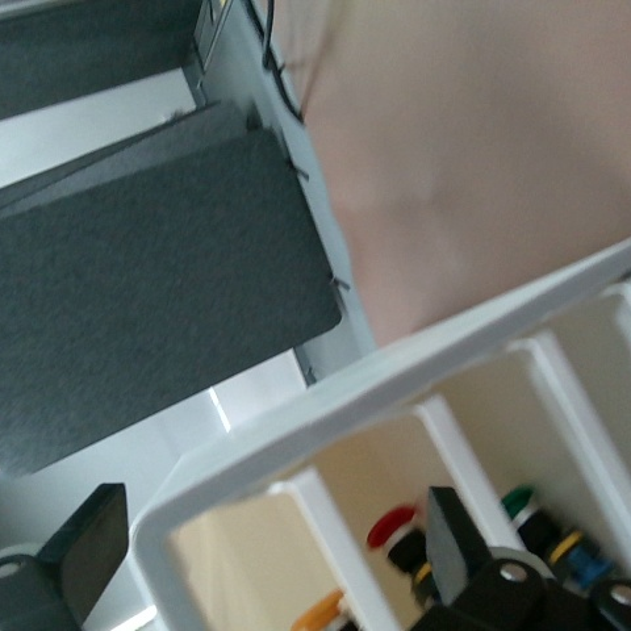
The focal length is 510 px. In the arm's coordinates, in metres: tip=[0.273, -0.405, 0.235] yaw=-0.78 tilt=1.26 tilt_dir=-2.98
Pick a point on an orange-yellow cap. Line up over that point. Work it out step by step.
Orange-yellow cap: at (318, 611)
Where the gripper would land: right of the picture
Gap right in the picture ≈ 0.022 m (measured in the arm's xy plane; from this camera angle, the point appears left of the landing spot)
Gap up in the picture ≈ -0.129 m
Picture right, in the arm's axes = (cos(yaw), sin(yaw)) = (cos(-0.78), sin(-0.78)) = (0.711, -0.703)
Picture up, in the arm's axes = (-sin(yaw), cos(yaw)) = (0.703, 0.711)
Move = gap right × picture right + gap up × picture up = 0.022 × (0.711, -0.703) + (-0.129) × (0.703, 0.711) = (-0.075, -0.107) m
Target = tip + move = (0.273, -0.405) + (-0.075, -0.107) = (0.198, -0.512) m
Distance to move = √((-0.075)² + (-0.107)²) = 0.131 m
Lined up already (within 0.02 m)? 0.131 ≥ 0.02, so no
